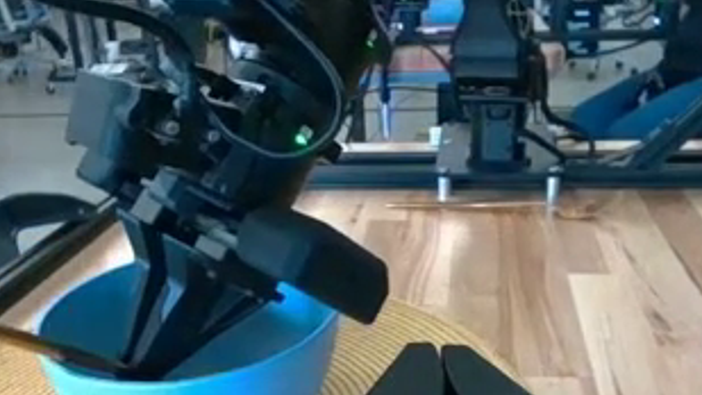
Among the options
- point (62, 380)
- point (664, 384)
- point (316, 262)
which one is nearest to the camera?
point (316, 262)

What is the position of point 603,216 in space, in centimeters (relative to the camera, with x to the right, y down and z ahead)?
(24.2, 1.9, 69.5)

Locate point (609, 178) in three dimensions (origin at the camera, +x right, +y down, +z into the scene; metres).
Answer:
(0.276, -0.020, 0.775)

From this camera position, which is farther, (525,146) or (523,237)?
(525,146)

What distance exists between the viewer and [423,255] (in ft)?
2.051

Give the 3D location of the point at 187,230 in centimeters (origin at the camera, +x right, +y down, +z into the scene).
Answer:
(-7.3, 1.5, 33.4)

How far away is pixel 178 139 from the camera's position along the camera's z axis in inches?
12.48

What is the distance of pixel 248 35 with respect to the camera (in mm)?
316

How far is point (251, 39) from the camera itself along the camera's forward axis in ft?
1.051

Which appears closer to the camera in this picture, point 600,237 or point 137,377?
point 137,377

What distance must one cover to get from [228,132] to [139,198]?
5.3 centimetres

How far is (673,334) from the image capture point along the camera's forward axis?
18.77 inches

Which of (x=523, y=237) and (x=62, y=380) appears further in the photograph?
(x=523, y=237)

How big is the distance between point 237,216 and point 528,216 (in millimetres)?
433

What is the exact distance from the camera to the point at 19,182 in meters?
4.288

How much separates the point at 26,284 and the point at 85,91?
0.334m

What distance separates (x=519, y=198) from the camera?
758 millimetres

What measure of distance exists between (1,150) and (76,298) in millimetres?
5034

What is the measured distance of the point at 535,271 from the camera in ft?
1.914

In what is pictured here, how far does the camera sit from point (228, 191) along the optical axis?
32.6 cm

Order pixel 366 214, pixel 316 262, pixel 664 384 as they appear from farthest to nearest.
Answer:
pixel 366 214 > pixel 664 384 > pixel 316 262

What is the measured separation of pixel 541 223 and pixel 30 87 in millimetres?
5606

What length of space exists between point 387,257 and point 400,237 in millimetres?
50
